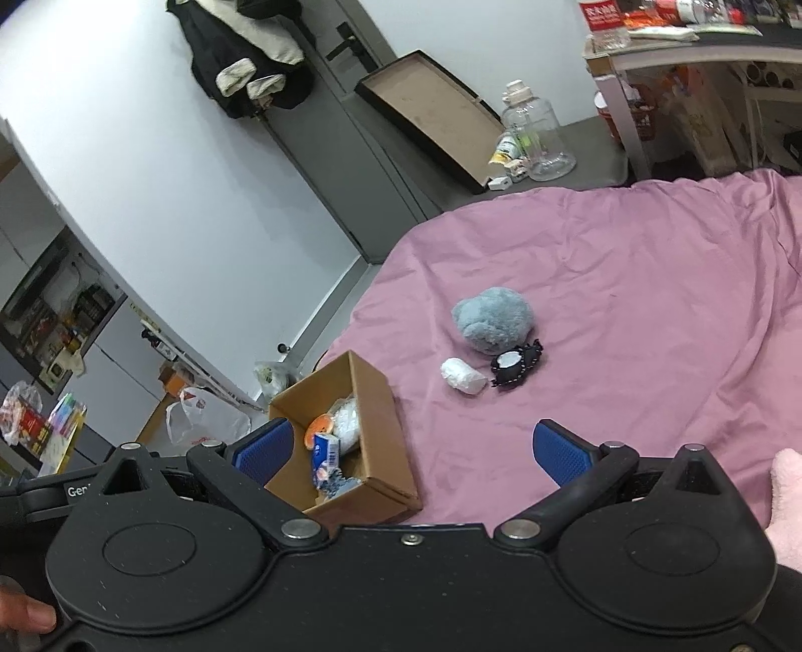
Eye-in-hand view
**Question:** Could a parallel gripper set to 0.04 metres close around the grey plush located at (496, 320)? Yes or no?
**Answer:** No.

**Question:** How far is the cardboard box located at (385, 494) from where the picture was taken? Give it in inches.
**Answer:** 12.7 inches.

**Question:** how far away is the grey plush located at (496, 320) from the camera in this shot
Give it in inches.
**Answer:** 15.9 inches.

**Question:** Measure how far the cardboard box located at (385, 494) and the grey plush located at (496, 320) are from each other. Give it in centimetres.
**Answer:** 21.7 centimetres.

